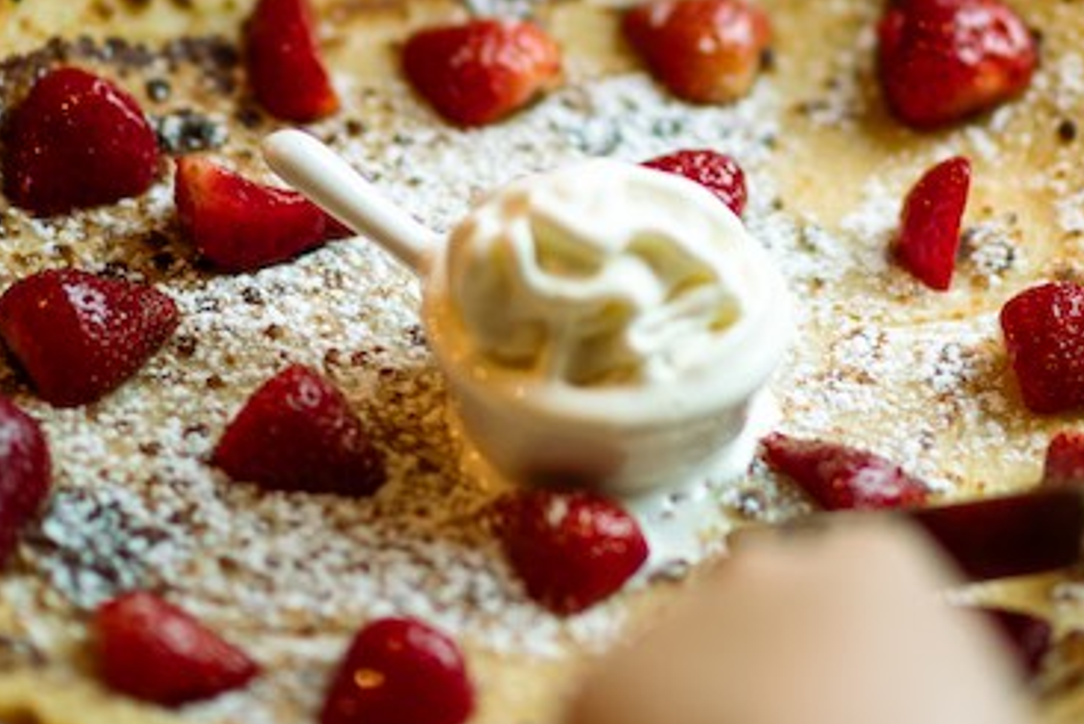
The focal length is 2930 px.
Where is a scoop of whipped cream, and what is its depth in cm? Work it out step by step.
Location: (604, 326)
Edge pixels: (423, 305), (784, 347)
Size in the image = √((784 − 423)² + (347 − 305)²) = 363 px
Actual size ≈ 6.8 cm
Distance = focal length × actual size / size in the image = 2930 × 6.8 / 363 = 54.9 cm
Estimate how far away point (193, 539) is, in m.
0.55
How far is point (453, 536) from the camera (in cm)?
55.6
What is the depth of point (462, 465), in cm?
57.1
